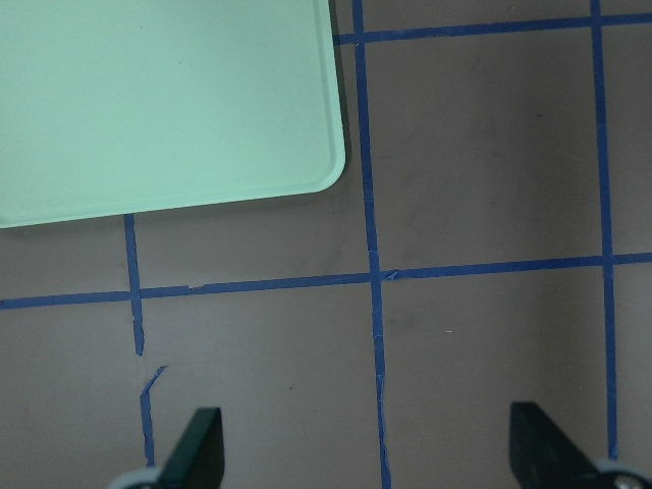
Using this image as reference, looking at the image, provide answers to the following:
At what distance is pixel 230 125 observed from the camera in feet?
1.542

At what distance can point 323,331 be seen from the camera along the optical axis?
1.601 ft

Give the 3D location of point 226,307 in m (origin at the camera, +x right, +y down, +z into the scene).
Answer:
(-0.103, 0.063, 0.485)

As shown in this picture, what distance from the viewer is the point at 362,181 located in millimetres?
477

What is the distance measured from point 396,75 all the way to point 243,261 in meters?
0.241

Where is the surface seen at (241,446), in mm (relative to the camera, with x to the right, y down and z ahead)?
(-90, 211, 496)

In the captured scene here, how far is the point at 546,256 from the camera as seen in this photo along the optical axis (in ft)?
1.588

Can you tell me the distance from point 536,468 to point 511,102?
42.1 centimetres

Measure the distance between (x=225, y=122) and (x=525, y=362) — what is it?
0.392 meters

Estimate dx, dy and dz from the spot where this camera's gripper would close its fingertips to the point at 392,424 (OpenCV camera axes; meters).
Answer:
(0.056, 0.129, 0.335)

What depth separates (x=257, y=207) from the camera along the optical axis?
478 millimetres

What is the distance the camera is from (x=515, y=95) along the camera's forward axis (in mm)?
472

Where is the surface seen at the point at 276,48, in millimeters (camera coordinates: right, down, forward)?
(-50, -195, 465)

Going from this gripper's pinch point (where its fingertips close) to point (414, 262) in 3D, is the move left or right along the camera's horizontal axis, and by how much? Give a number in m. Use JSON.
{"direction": "right", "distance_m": 0.076}

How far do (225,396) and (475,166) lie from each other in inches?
13.72

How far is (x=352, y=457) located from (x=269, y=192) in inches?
11.46

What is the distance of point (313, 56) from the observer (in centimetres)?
46.6

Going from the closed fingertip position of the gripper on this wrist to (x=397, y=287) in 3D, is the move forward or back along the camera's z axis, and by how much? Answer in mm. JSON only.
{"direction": "forward", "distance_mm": 325}

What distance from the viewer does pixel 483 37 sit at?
0.468m

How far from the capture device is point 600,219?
0.482 meters

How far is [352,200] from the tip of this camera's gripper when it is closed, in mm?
335

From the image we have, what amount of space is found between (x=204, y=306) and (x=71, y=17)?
31.2cm
